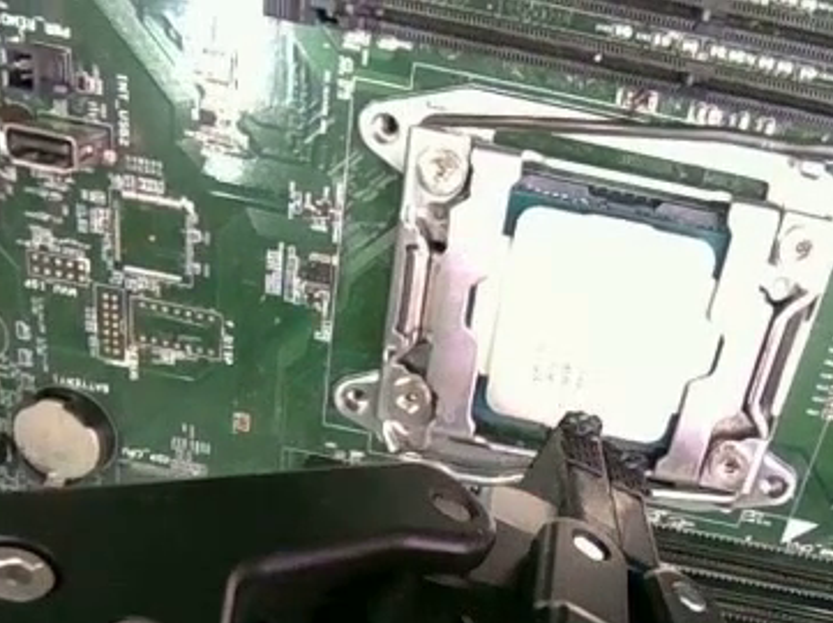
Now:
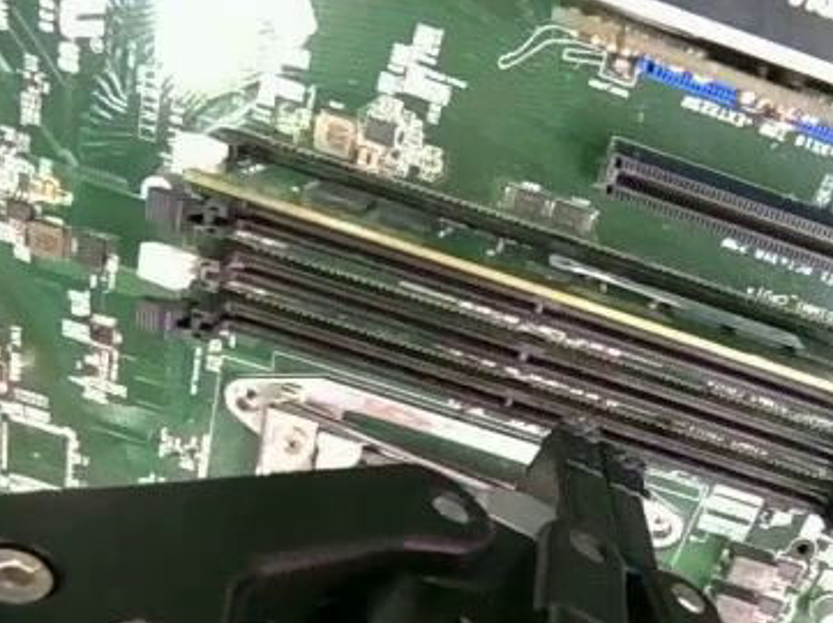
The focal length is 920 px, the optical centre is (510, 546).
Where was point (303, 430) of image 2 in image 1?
[454, 150]
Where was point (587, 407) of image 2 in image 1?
[782, 81]
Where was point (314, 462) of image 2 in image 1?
[468, 188]
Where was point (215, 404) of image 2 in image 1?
[349, 141]
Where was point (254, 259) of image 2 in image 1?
out of view
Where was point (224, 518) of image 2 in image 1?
on the gripper
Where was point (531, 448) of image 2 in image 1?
[714, 146]
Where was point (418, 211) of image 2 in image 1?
out of view
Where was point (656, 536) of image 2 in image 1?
out of view
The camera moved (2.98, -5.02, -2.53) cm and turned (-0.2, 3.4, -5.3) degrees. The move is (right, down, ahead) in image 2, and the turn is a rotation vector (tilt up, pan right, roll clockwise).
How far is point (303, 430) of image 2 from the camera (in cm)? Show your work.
Match in image 1: (454, 150)
Lens distortion: small
Corrected for the turn = (454, 150) rotated by (0.2, -3.4, 5.3) degrees = (436, 138)
Disparity in y = 138 - 430 = -292 px
Pixels from centre = 138 - 546 = -408 px
Depth = (focal length × move down - pixels from centre × move ahead) / disparity = (920 × (-5.02) - (-408) × (-2.53)) / (-292) = (-4618.4 - 1032.24) / (-292) = -5650.64 / (-292) = 19.4 cm
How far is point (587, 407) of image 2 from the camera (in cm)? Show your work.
Match in image 1: (782, 81)
Lens distortion: small
Corrected for the turn = (782, 81) rotated by (0.2, -3.4, 5.3) degrees = (765, 109)
Disparity in y = 109 - 407 = -298 px
Pixels from centre = 109 - 546 = -437 px
Depth = (focal length × move down - pixels from centre × move ahead) / disparity = (920 × (-5.02) - (-437) × (-2.53)) / (-298) = (-4618.4 - 1105.61) / (-298) = -5724.01 / (-298) = 19.2 cm
